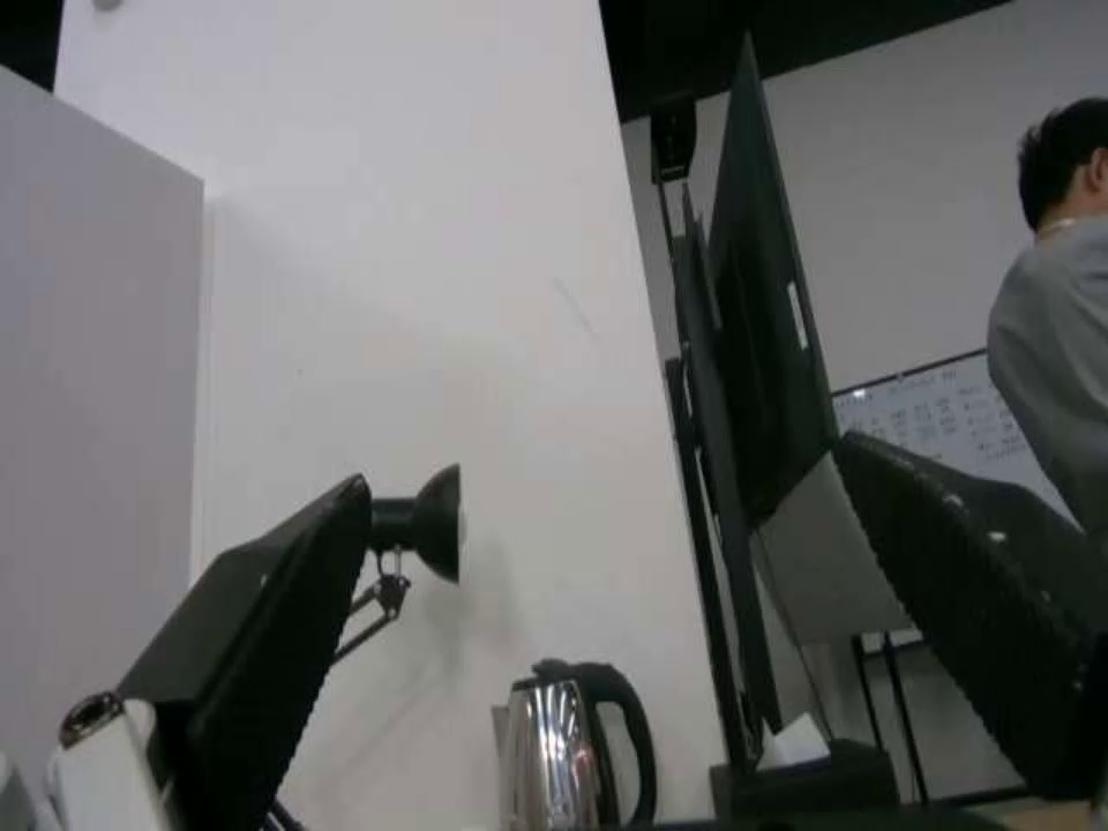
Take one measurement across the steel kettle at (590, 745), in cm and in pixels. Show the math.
Real size: about 20.1 cm
Edges: (501, 745), (652, 745)
Apparent size = 652 - 501 = 151 px
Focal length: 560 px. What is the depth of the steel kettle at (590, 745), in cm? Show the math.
Depth = focal length * real size / apparent size = 560 * 20.1 / 151 = 74.5 cm
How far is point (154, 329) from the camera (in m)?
1.010
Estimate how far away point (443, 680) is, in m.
0.875
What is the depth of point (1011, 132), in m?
3.219
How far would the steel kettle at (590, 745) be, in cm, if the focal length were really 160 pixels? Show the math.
Depth = focal length * real size / apparent size = 160 * 20.1 / 151 = 21.3 cm
